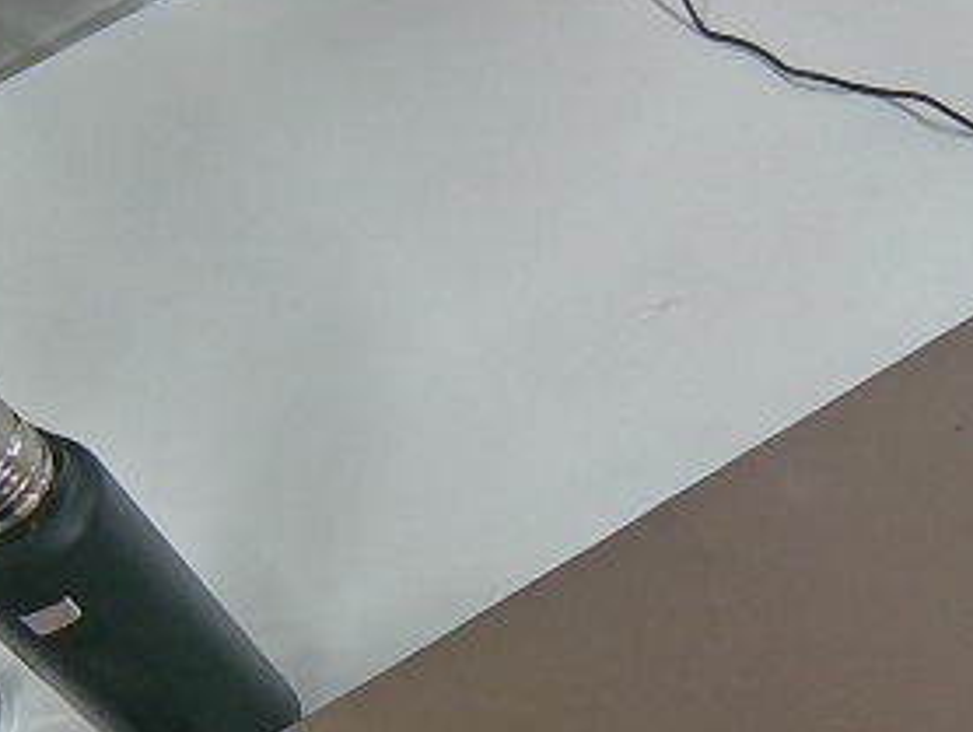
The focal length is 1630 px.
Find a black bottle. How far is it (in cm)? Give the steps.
Location: (36, 537)
Opposite edges: (8, 644), (139, 513)
Apparent span = √((139 - 8)² + (644 - 513)²) = 185 px
True span ≈ 6.6 cm
Distance from the camera = focal length × true span / apparent span = 1630 × 6.6 / 185 = 58.2 cm
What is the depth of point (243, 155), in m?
0.980
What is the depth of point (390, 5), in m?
1.037
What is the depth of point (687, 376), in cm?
80.4
